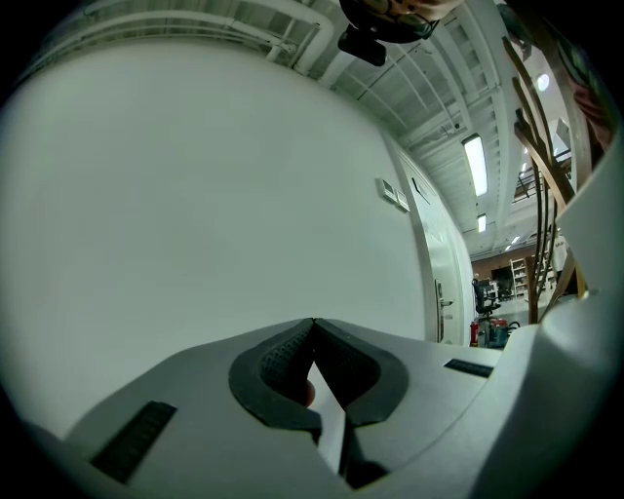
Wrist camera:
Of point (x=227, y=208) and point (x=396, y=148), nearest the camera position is point (x=227, y=208).
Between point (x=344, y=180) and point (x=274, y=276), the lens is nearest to point (x=274, y=276).
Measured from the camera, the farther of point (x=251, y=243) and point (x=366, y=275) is point (x=366, y=275).
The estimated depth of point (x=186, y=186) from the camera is eighteen centimetres.
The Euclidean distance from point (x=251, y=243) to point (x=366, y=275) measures twenty-six centimetres.
